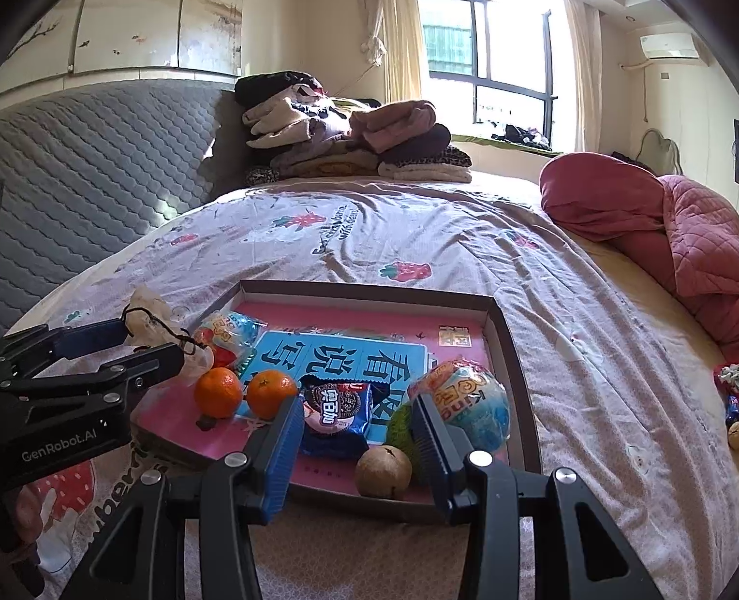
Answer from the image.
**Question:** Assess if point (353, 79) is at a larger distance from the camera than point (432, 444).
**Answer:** yes

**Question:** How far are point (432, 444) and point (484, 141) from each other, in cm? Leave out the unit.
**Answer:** 293.7

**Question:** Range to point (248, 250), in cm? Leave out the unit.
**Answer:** 49.0

